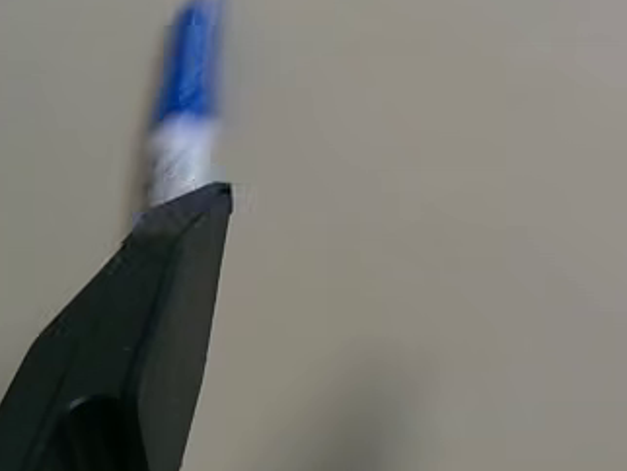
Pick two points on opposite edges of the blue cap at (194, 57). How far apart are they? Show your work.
Actual span ≈ 1.3 cm
Edge pixels: (165, 55), (217, 60)
Apparent span = √((217 − 165)² + (60 − 55)²) = 52 px
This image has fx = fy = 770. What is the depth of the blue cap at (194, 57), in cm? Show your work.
Depth = focal length × actual span ÷ apparent span = 770 × 1.3 ÷ 52 = 19.2 cm
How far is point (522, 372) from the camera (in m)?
0.20
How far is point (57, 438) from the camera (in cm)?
7.5
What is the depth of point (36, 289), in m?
0.19
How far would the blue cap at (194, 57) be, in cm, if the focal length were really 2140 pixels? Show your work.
Depth = focal length × actual span ÷ apparent span = 2140 × 1.3 ÷ 52 = 53.5 cm
